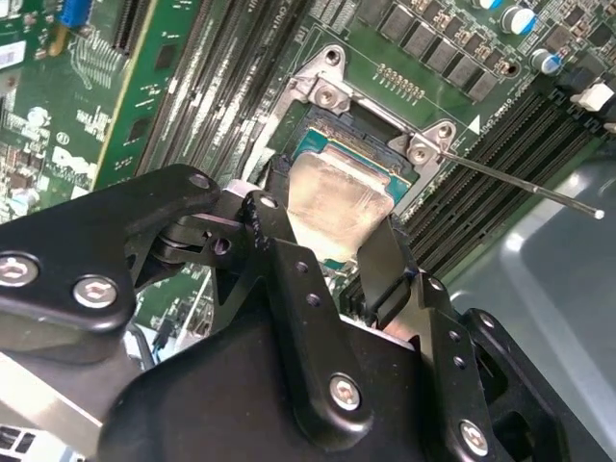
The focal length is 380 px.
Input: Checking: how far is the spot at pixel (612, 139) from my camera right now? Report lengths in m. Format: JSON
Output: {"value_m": 0.148}
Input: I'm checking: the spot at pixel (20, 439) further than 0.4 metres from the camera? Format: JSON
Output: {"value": false}
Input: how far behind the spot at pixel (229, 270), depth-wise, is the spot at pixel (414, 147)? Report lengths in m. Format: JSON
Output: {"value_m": 0.049}
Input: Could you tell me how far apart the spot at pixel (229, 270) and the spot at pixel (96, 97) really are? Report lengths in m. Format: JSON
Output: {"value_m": 0.101}
